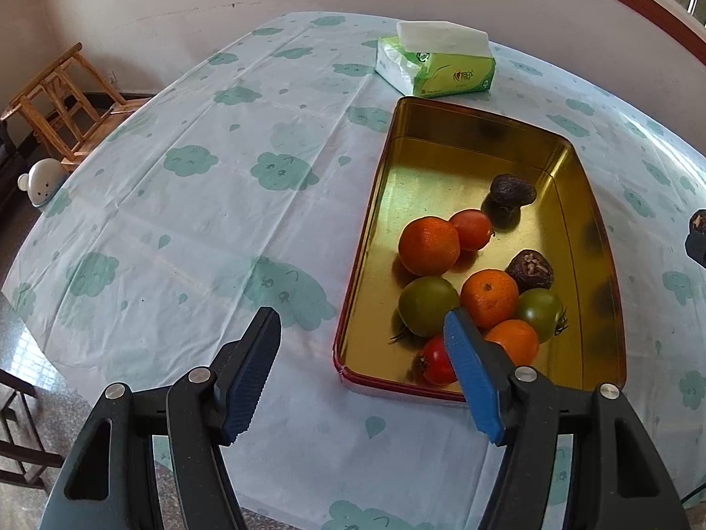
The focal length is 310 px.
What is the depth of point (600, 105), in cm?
41.5
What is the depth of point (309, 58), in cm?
41.0
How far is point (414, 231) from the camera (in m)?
0.20
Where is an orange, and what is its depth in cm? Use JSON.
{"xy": [430, 243], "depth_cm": 18.8}
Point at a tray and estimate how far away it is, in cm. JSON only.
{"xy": [444, 154], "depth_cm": 28.6}
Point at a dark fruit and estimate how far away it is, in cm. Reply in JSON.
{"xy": [509, 191], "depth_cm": 23.0}
